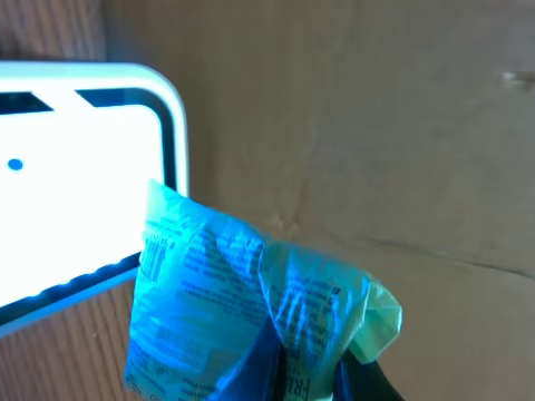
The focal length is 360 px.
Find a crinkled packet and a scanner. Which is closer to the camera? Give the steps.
Crinkled packet: at (235, 291), depth ≈ 9.2 cm
Scanner: at (57, 189), depth ≈ 11.8 cm
Depths: 9.2 < 11.8
Closer: crinkled packet
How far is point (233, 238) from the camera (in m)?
0.093
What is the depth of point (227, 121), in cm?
21.7
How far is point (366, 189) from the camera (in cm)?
20.7
